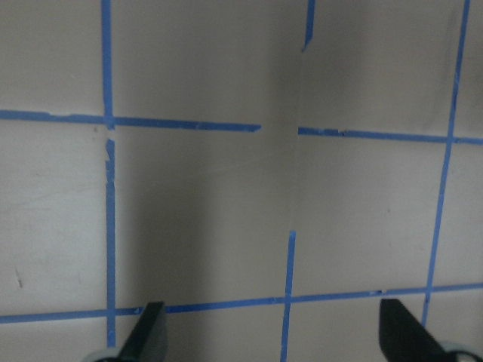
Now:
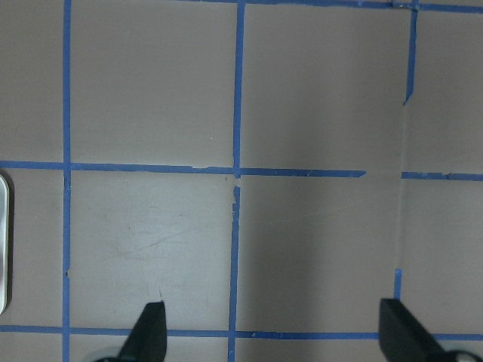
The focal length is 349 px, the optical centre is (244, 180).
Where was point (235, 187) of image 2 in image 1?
[108, 140]
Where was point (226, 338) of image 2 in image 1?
[105, 318]
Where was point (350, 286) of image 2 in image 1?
[244, 250]
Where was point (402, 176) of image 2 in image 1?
[299, 132]
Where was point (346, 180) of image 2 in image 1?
[240, 135]
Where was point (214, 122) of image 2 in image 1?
[78, 59]
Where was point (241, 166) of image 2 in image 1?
[114, 114]
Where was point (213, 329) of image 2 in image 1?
[87, 309]
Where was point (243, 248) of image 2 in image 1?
[121, 214]
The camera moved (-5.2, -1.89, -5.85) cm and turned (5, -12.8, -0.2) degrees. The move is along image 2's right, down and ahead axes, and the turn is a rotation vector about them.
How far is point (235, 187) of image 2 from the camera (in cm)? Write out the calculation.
In image 1: (108, 140)
Lens distortion: small
Corrected for the turn = (108, 140) rotated by (-5, 12.8, 0.2) degrees = (193, 172)
Shift in x = 193 - 235 = -42 px
Pixels from centre = 193 - 244 = -51 px
Depth = (focal length · move right - pixels from centre · move ahead) / shift = (349 · (-5.2) - (-51) · (-5.85)) / (-42) = (-1814.8 - 298.35) / (-42) = -2113.15 / (-42) = 50.3 cm
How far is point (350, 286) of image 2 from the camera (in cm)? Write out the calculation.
In image 1: (244, 250)
Lens distortion: small
Corrected for the turn = (244, 250) rotated by (-5, 12.8, 0.2) degrees = (324, 285)
Shift in x = 324 - 350 = -26 px
Pixels from centre = 324 - 244 = 80 px
Depth = (focal length · move right - pixels from centre · move ahead) / shift = (349 · (-5.2) - 80 · (-5.85)) / (-26) = (-1814.8 - (-468)) / (-26) = -1346.8 / (-26) = 51.8 cm
